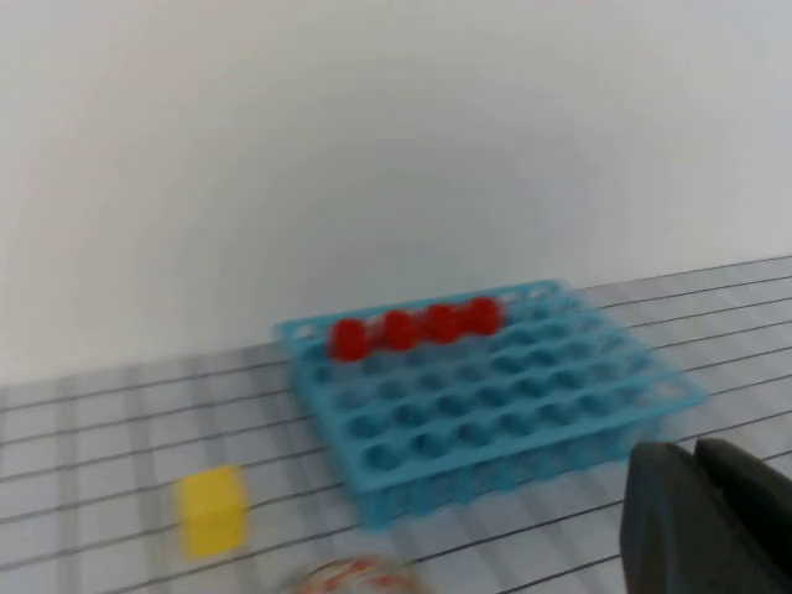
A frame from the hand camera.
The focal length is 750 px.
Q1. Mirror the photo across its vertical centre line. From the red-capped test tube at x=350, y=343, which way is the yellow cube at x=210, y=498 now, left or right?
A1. right

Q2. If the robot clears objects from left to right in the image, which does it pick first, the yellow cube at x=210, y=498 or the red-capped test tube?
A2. the yellow cube

